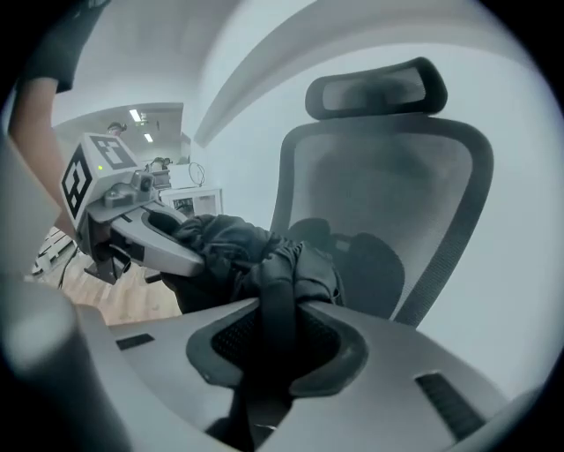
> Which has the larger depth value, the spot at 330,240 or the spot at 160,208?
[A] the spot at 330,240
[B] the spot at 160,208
A
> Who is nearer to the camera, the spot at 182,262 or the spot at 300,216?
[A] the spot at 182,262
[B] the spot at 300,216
A
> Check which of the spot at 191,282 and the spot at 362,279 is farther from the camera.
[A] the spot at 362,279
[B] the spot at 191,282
A
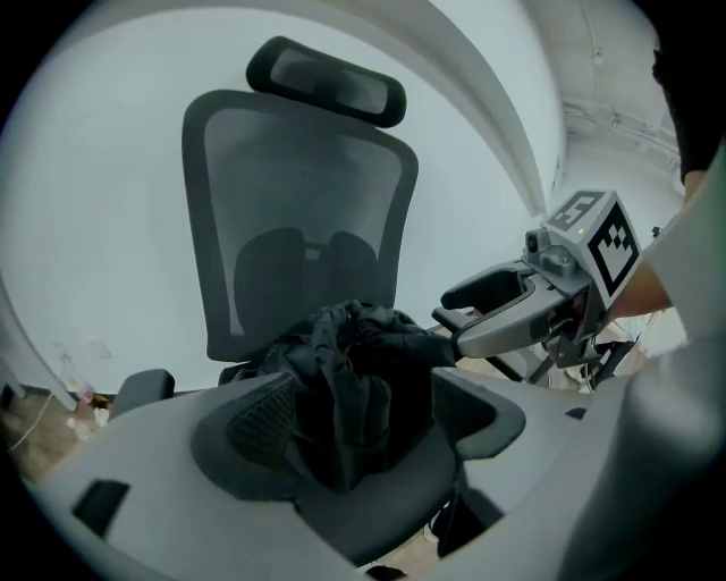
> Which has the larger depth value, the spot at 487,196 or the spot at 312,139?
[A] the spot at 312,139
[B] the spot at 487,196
B
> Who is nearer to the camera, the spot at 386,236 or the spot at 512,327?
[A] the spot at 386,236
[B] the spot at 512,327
B
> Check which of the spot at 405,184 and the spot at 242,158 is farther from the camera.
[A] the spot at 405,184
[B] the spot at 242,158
A
